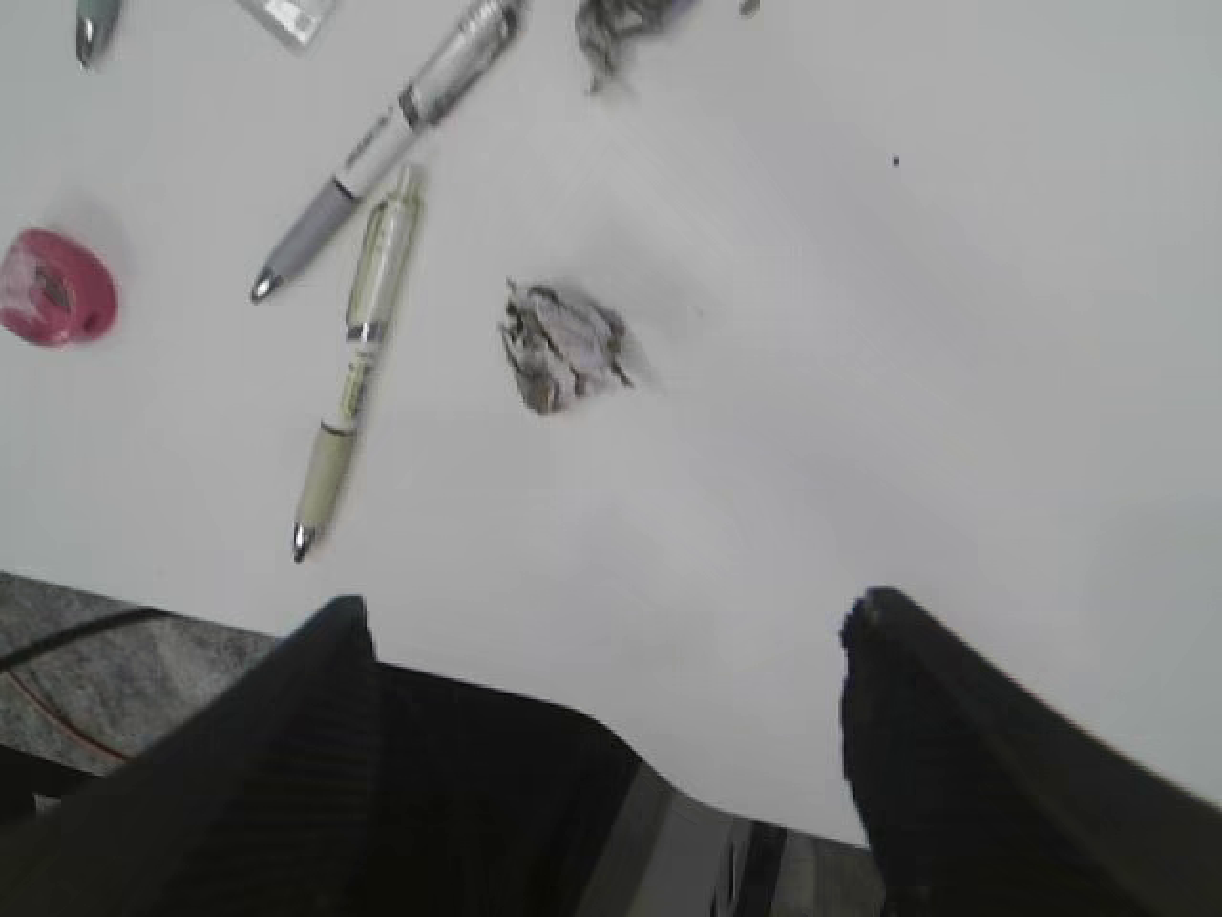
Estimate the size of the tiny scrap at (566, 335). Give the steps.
True size ≈ 4.0 cm
Opposite edges: (506, 355), (619, 318)
Size in pixels = √((619 - 506)² + (355 - 318)²) = 119 px
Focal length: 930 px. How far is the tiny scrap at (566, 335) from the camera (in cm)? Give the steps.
Distance from the camera = focal length · true size / size in pixels = 930 · 4.0 / 119 = 31.3 cm
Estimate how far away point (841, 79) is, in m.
0.285
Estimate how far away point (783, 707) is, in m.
0.325
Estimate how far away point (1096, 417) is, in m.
0.285
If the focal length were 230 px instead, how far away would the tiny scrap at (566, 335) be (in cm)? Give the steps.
Distance from the camera = focal length · true size / size in pixels = 230 · 4.0 / 119 = 7.7 cm
